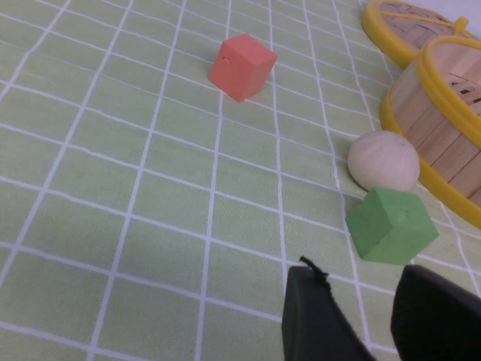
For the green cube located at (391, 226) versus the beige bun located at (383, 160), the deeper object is the beige bun.
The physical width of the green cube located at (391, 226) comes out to 5.3 cm.
